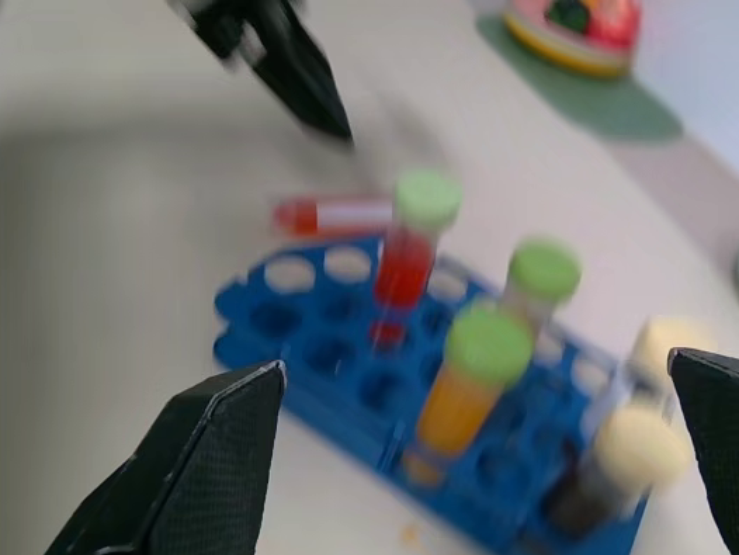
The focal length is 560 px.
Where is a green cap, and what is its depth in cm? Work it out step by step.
Location: (544, 270)
Edges: (513, 258), (579, 279)
Size in pixels = √((579 − 513)² + (279 − 258)²) = 69 px
Actual size ≈ 3.3 cm
Distance from the camera = focal length × actual size ÷ size in pixels = 560 × 3.3 ÷ 69 = 26.8 cm
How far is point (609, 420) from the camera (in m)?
0.222
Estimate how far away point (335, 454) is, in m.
0.299
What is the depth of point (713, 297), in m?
0.500
